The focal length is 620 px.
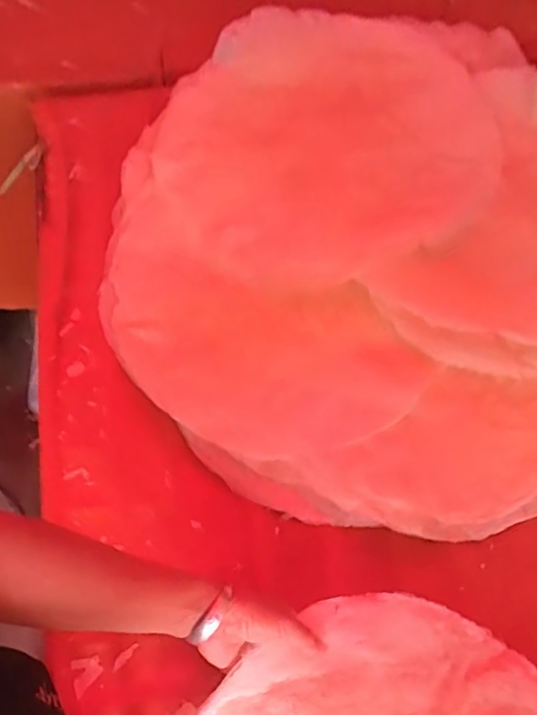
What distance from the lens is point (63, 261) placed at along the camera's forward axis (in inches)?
28.06

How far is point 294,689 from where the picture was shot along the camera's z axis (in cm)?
47.4

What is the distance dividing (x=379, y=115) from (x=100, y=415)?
1.411 ft

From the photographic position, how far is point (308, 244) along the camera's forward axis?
2.245 feet

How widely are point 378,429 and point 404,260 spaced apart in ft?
0.56

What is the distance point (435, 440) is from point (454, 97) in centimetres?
37.9

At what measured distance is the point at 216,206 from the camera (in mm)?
717

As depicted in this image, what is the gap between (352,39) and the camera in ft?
2.68

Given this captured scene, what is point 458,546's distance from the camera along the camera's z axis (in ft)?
1.91

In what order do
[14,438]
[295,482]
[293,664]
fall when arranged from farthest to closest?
[14,438] → [295,482] → [293,664]

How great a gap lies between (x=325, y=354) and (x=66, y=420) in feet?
0.88

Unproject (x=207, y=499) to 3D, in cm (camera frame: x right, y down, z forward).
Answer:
(-6.0, 14.1, 58.4)

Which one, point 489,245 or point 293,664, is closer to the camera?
point 293,664

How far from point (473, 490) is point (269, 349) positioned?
0.24 m

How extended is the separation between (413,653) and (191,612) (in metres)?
0.21

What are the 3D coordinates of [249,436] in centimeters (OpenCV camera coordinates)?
(-2.0, 8.2, 60.2)

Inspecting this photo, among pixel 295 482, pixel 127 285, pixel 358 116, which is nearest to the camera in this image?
pixel 295 482

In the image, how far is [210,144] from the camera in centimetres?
75.1

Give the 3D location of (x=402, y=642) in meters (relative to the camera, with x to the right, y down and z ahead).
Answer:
(0.118, 0.251, 0.512)

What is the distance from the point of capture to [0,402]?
1.38 m

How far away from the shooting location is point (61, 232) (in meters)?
0.73

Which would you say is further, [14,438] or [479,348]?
[14,438]
